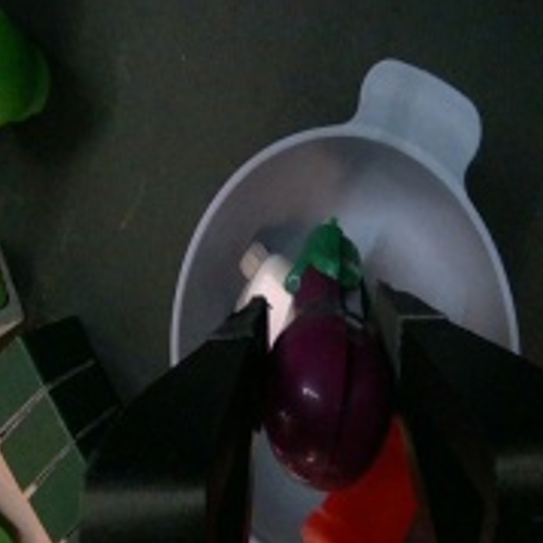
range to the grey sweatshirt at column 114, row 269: Not in this picture.
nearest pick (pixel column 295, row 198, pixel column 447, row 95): Pixel column 447, row 95.
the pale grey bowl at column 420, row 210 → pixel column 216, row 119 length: 93 mm.
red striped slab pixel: No red striped slab visible.
